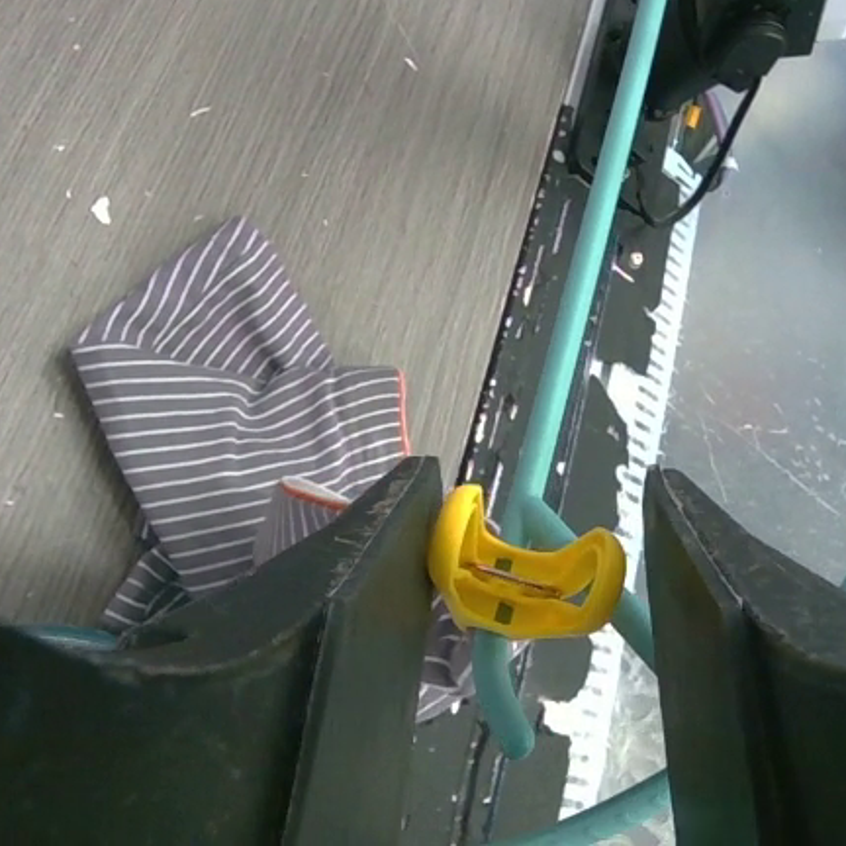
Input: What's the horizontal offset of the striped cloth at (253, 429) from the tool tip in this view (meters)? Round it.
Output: Left 0.12 metres.
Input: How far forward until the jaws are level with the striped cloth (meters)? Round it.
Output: Approx. 0.12 metres.
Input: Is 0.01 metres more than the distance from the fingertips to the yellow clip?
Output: Nope.
